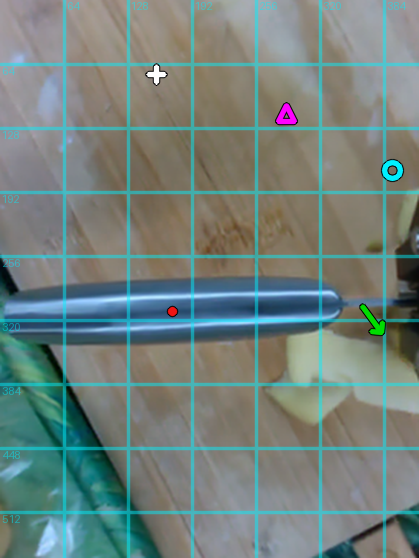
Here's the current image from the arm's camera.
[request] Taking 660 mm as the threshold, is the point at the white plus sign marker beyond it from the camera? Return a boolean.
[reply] false
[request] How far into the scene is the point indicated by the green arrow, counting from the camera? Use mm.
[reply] 287 mm
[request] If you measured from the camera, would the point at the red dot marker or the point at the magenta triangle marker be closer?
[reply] the point at the red dot marker
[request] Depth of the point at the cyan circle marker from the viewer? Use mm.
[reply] 291 mm
